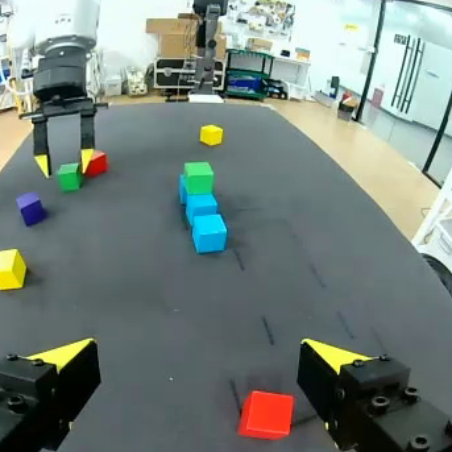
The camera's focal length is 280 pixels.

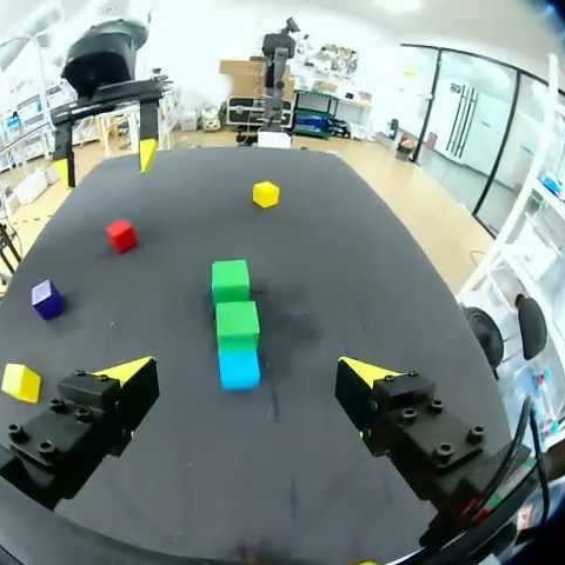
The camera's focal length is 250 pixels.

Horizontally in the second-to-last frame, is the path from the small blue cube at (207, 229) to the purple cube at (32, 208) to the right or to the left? Left
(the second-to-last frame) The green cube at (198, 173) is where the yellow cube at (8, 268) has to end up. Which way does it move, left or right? Right
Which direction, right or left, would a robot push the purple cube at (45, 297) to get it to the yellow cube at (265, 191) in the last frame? Right
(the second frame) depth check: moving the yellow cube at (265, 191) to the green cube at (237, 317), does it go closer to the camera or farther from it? Closer
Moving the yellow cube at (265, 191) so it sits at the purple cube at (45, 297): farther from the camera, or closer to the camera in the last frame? Closer
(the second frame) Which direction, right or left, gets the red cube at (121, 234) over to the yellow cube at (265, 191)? Right
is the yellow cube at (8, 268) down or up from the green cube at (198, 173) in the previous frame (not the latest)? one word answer Down
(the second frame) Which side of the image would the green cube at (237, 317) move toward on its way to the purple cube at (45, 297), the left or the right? Left
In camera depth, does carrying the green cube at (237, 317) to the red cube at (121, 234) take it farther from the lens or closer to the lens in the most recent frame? Farther
